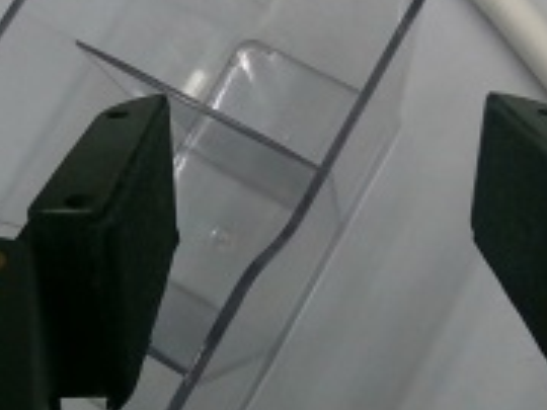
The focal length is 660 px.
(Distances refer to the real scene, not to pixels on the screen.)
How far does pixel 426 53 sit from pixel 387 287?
0.246 feet

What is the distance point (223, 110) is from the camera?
213mm

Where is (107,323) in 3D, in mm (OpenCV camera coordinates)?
(-20, 14, 79)

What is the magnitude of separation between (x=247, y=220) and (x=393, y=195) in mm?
45

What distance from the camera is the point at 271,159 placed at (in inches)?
8.17

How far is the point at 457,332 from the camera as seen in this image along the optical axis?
7.48 inches

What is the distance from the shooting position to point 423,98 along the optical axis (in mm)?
204

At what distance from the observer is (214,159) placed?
0.690ft

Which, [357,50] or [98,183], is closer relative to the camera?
[98,183]

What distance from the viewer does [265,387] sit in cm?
19.5

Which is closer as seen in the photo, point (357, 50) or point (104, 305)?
point (104, 305)

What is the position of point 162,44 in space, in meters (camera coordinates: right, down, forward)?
(-0.038, -0.055, 0.222)

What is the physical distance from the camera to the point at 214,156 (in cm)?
21.1

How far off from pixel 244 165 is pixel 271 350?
0.057m

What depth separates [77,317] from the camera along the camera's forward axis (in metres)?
0.079

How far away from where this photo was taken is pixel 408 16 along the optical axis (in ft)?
0.368

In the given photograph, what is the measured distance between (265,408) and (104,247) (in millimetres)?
131

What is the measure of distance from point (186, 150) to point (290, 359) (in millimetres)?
73

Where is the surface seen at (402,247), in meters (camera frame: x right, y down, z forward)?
(0.038, 0.012, 0.197)
